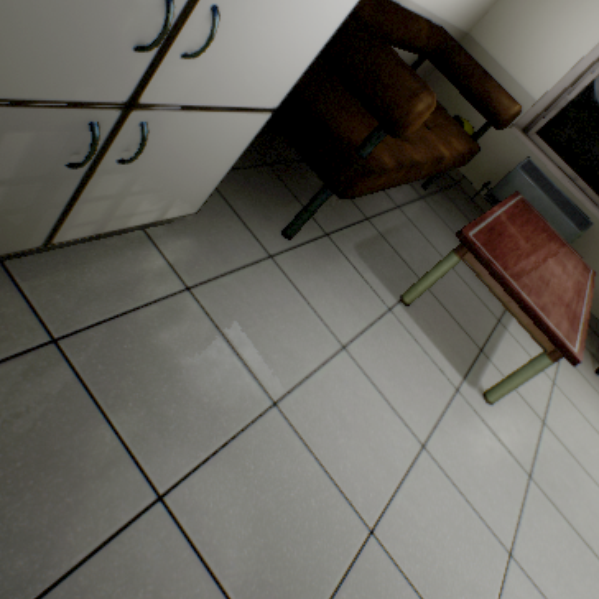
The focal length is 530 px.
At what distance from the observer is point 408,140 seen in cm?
273

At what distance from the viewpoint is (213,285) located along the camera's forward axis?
6.60ft

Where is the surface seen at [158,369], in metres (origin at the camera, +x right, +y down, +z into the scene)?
(-0.41, 0.19, 1.68)

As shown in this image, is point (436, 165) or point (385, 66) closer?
point (385, 66)

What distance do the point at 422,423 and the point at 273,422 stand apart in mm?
760

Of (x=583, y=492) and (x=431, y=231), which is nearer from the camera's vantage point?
(x=583, y=492)

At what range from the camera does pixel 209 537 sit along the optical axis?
1489 millimetres

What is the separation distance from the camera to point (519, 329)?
3.49 metres

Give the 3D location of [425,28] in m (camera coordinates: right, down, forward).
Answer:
(0.84, -1.80, 3.20)

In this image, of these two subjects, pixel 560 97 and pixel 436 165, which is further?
pixel 560 97

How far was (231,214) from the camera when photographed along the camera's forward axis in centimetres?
233

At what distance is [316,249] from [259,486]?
1228 mm

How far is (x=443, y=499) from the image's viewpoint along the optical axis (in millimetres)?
2086

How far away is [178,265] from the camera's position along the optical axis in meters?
1.97

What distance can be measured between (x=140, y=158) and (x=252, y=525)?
41.2 inches

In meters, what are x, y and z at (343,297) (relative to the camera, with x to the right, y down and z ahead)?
(0.21, -0.03, 2.47)

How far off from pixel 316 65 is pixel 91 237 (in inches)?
57.7

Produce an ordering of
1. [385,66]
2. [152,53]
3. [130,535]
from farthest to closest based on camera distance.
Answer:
[385,66] → [130,535] → [152,53]

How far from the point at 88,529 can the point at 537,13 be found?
4.55 meters

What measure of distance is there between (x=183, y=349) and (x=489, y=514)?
4.55 ft

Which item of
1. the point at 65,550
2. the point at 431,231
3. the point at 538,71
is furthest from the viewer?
the point at 538,71

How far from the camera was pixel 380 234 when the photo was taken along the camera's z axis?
3.10m

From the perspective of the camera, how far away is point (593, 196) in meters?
4.21
